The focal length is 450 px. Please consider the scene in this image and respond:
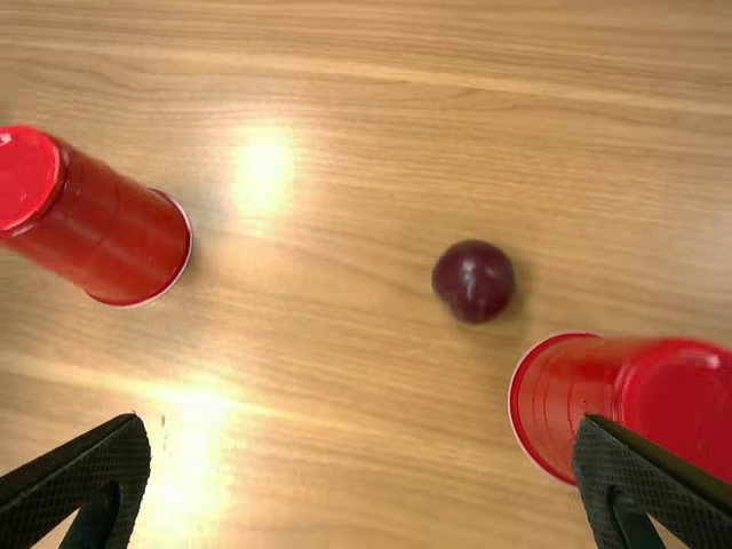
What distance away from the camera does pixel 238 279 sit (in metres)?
0.323

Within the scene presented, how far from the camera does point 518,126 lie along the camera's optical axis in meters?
0.333

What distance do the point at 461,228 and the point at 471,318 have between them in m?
0.074

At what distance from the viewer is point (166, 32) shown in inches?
15.25

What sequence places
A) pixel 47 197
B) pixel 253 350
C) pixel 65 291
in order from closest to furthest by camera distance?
pixel 47 197 → pixel 253 350 → pixel 65 291

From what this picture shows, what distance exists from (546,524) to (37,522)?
28.1cm

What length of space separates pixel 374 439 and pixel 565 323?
0.485 feet

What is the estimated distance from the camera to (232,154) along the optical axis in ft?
1.148

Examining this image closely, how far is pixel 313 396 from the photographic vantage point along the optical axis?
297 millimetres

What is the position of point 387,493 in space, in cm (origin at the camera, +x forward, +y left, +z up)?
(27.8, -1.8, -13.7)

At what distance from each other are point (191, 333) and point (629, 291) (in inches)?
11.94

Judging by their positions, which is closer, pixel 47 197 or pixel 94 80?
pixel 47 197

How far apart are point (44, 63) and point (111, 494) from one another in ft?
1.481

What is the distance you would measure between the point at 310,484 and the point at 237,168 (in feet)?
0.773

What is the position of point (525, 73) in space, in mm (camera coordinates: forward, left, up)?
(343, -130, 158)

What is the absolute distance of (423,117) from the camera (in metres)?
0.342

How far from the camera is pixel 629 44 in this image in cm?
34.1

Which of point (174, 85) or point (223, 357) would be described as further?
point (174, 85)

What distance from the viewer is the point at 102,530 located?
0.081m

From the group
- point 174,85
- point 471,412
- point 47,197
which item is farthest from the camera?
point 174,85

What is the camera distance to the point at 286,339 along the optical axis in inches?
12.17

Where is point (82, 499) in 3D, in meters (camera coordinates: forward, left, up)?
(0.074, 0.047, -0.038)

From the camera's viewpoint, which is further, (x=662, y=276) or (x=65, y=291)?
(x=65, y=291)
